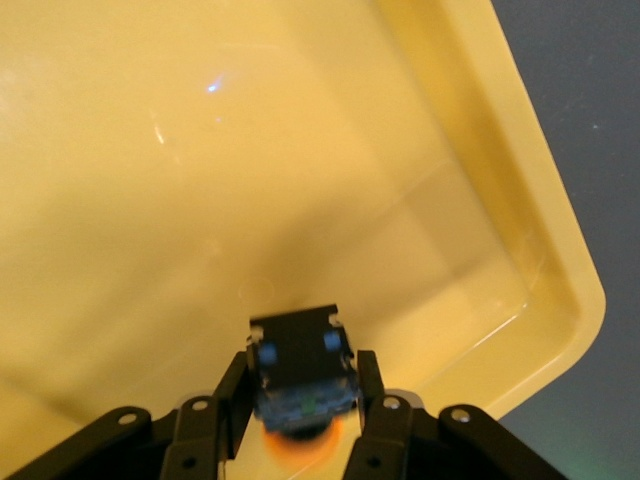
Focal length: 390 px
Q1. How much is the distance from the spot at [480, 210] to the small orange-yellow-capped push-button switch at [299, 380]?
A1. 12.2 cm.

Q2. the depth at the spot at [461, 365]?
A2. 22.6 cm.

Q3. Compute the depth of the spot at [273, 20] in camera coordinates.
A3. 14.0 cm.

Q4. Measure how far the spot at [161, 304] and the spot at [461, 365] are from each other.
A4. 16.9 cm.

